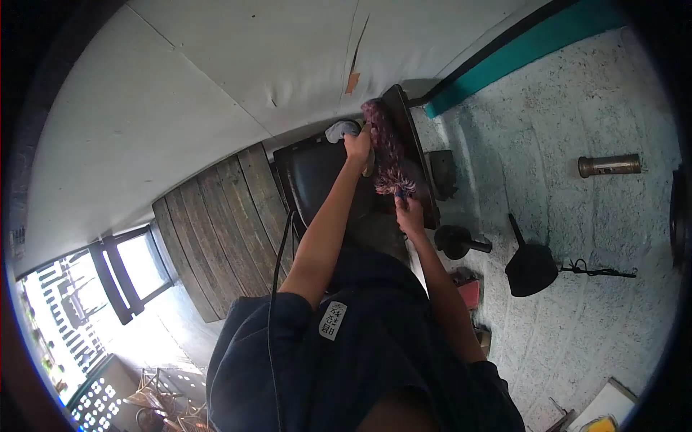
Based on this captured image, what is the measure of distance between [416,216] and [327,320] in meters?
0.333

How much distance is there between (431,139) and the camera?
943 mm

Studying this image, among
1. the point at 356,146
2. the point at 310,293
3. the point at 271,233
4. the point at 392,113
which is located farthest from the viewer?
the point at 271,233

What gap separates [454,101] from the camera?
0.699 metres

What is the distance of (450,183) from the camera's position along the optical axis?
879mm

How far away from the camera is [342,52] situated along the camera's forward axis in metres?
0.337

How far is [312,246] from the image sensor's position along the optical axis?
0.362 meters

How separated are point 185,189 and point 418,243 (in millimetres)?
863

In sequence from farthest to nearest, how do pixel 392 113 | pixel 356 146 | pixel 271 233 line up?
pixel 271 233
pixel 392 113
pixel 356 146

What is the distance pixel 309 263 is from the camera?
0.340 m

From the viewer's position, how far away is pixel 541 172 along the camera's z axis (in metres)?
0.437

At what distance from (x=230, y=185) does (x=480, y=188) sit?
0.976 m

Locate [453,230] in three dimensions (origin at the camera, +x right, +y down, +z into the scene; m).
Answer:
(0.481, 0.051, 0.948)

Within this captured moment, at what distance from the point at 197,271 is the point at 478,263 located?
127.9cm

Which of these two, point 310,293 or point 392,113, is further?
point 392,113

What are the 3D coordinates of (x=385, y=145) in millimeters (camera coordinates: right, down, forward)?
(102, -211, 603)

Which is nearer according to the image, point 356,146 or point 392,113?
point 356,146

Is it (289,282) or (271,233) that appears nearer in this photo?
(289,282)

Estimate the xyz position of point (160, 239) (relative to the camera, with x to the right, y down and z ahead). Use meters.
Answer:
(-1.170, 0.122, 0.983)

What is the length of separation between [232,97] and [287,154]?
61.7cm

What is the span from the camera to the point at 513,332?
0.679m

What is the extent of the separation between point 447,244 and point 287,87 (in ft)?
2.903

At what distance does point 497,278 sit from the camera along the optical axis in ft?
2.564
